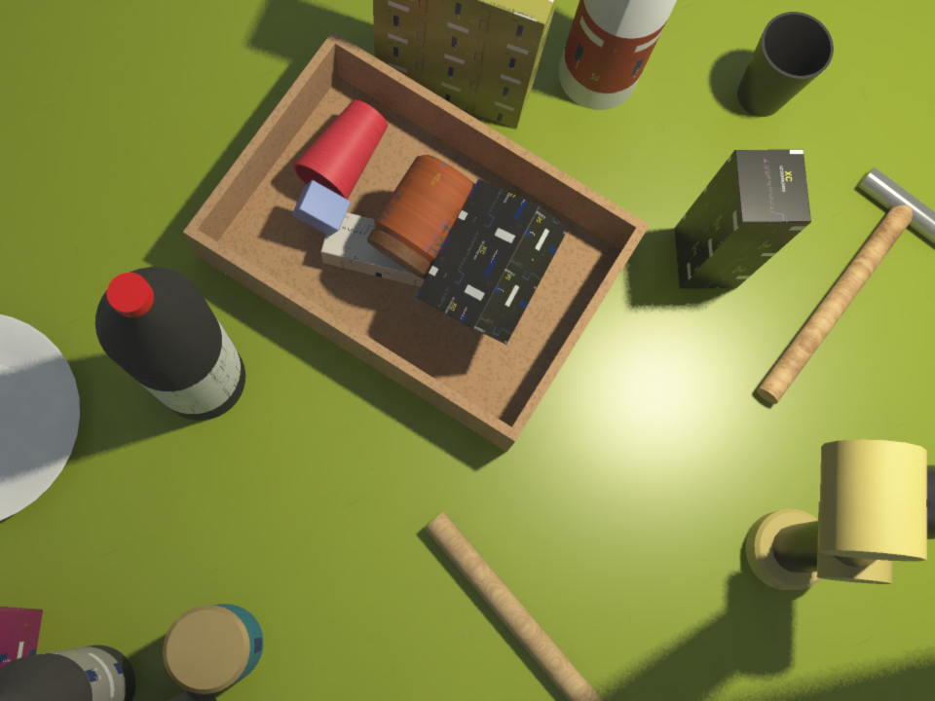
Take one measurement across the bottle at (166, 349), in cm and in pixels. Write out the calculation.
Actual size: about 8.8 cm
Edge pixels: (138, 382), (206, 303)
Size in the image = sqrt((206 - 138)^2 + (382 - 303)^2) = 104 px
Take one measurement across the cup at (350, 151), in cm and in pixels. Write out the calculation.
Actual size: about 5.4 cm
Edge pixels: (321, 135), (367, 161)
Size in the image = sqrt((367 - 321)^2 + (161 - 135)^2) = 53 px
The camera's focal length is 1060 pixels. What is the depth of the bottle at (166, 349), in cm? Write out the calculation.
Depth = focal length * actual size / size in the image = 1060 * 8.8 / 104 = 89.7 cm
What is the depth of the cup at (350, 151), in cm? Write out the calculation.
Depth = focal length * actual size / size in the image = 1060 * 5.4 / 53 = 108.0 cm
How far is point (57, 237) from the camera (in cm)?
109.4
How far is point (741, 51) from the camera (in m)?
1.199
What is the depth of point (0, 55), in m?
1.135
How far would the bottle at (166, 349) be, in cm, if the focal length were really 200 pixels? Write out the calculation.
Depth = focal length * actual size / size in the image = 200 * 8.8 / 104 = 16.9 cm
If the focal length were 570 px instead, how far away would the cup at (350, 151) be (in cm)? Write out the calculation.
Depth = focal length * actual size / size in the image = 570 * 5.4 / 53 = 58.1 cm
